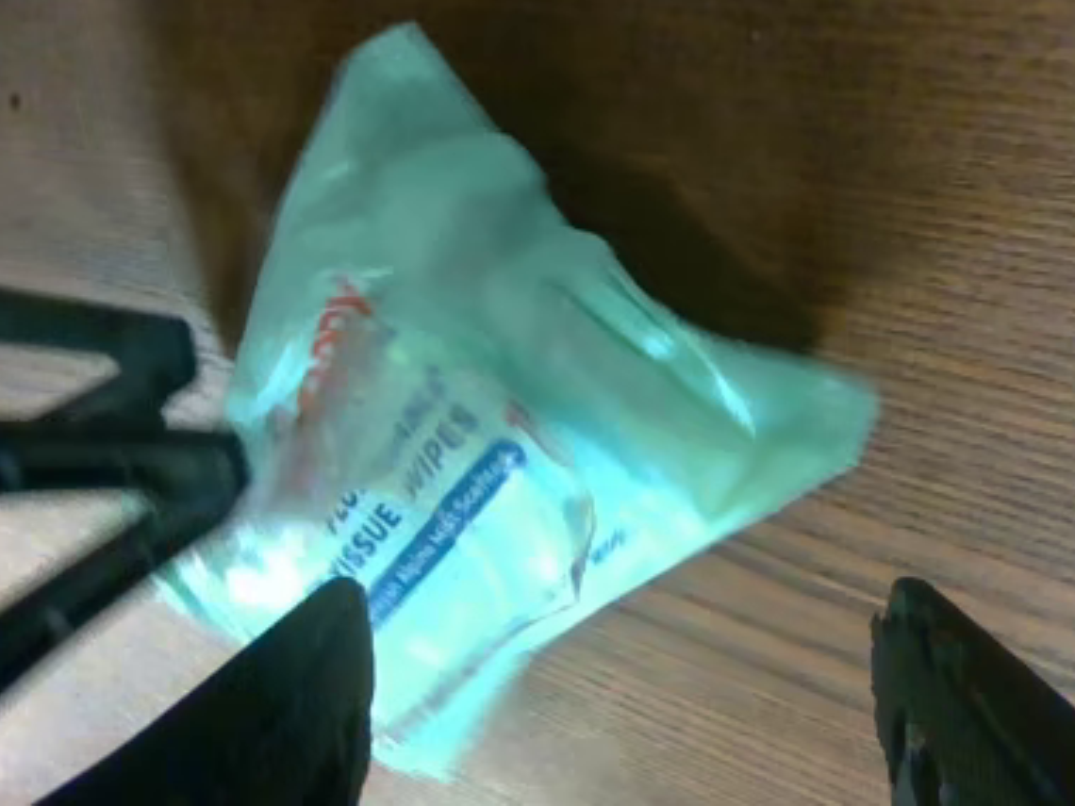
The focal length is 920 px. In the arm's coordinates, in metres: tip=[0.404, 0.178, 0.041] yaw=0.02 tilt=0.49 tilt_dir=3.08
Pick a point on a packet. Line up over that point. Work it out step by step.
Packet: pixel (516, 439)
Going straight down, the gripper lands at: (696, 515)
Offset right in the picture ≈ -0.022 m
Offset up in the picture ≈ 0.007 m
Picture right, in the arm's axes = (cos(yaw), sin(yaw)) = (cos(0.02), sin(0.02)) = (1.000, 0.020)
Picture up, in the arm's axes = (-sin(yaw), cos(yaw)) = (-0.020, 1.000)
Move = offset right * picture right + offset up * picture up = -0.022 * (1.000, 0.020) + 0.007 * (-0.020, 1.000) = (-0.022, 0.007) m
Goal = tip + move = (0.404, 0.178) + (-0.022, 0.007) = (0.382, 0.185) m
Length of the move = sqrt((-0.022)^2 + 0.007^2) = 0.023 m
Lined up before moving (within 0.02 m)? 0.023 >= 0.02, so no
